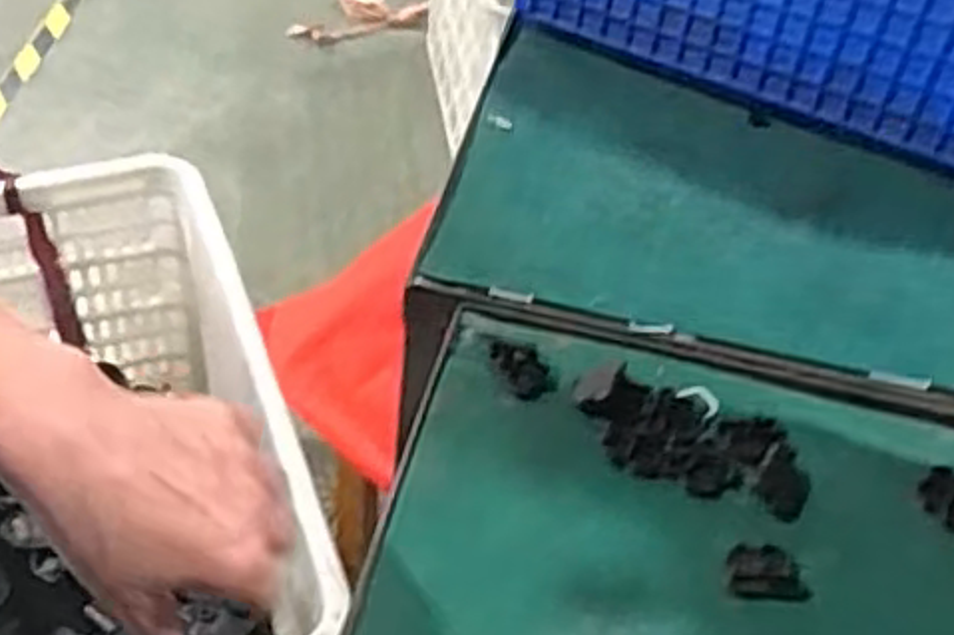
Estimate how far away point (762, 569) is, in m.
0.501
